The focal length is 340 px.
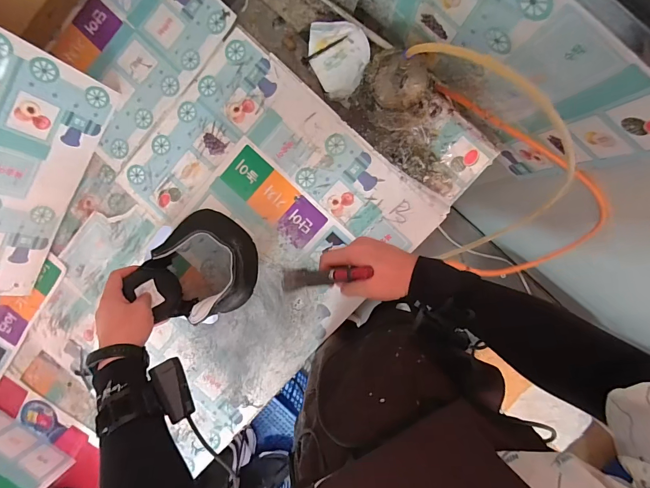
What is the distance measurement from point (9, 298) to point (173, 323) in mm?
370

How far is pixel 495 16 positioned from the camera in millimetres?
401

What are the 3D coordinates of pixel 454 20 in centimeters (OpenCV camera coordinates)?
(17.2, -29.8, 45.8)

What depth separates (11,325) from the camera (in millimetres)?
771

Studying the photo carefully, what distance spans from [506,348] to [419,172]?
0.353 metres

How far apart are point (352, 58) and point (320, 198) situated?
25.3 cm

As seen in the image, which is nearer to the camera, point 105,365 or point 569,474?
point 569,474

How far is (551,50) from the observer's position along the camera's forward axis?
0.386 meters

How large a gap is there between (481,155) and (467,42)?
211 millimetres

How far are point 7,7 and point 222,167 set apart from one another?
442 mm

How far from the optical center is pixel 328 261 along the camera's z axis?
0.460m

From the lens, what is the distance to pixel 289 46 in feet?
2.140

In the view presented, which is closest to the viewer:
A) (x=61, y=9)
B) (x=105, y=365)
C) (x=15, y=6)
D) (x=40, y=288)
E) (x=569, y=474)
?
(x=569, y=474)

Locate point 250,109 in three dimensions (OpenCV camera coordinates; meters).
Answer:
(-0.145, -0.259, 0.663)

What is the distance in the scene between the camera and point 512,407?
1034 mm

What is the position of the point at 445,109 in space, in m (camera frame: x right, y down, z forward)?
(0.223, -0.248, 0.635)

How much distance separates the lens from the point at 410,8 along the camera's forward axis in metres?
0.511

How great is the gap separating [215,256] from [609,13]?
659 millimetres

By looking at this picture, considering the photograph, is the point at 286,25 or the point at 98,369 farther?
the point at 286,25

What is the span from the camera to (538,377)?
39.3 cm

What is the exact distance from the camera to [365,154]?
651 millimetres

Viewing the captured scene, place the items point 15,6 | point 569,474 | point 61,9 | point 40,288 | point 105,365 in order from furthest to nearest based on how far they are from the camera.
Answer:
point 40,288 > point 61,9 > point 15,6 > point 105,365 > point 569,474

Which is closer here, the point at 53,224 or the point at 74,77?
the point at 74,77
